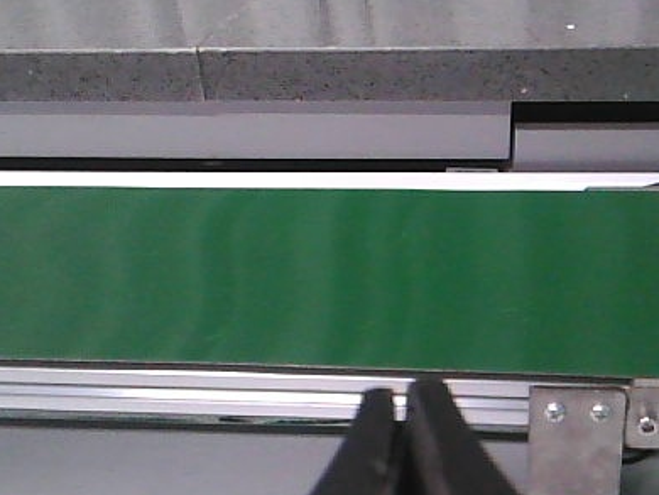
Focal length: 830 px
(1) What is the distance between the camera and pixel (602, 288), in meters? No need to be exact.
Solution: Approximately 0.33 m.
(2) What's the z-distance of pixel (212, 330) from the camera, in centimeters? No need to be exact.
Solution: Roughly 33 cm.
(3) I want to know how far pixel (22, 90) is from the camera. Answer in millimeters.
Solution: Roughly 624 mm from the viewpoint.
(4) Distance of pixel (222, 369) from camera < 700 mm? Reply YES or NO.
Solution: YES
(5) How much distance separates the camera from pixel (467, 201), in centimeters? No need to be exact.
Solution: The depth is 41 cm.
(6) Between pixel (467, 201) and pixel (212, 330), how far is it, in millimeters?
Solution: Straight line: 148 mm.
